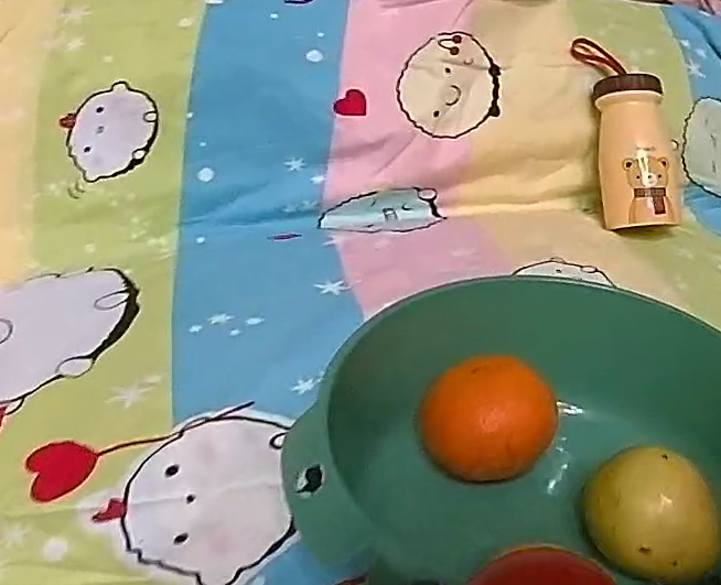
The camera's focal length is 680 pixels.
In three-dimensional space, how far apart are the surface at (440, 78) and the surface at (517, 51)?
8.9 cm.
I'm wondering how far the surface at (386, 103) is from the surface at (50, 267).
29.6 cm.
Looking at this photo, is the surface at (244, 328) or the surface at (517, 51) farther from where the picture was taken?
The surface at (517, 51).
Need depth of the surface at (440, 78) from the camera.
54.2 cm.
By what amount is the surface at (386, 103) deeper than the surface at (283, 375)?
16.2 cm.
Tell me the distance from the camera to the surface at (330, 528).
20.6 cm.
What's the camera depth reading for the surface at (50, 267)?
50.3 cm.
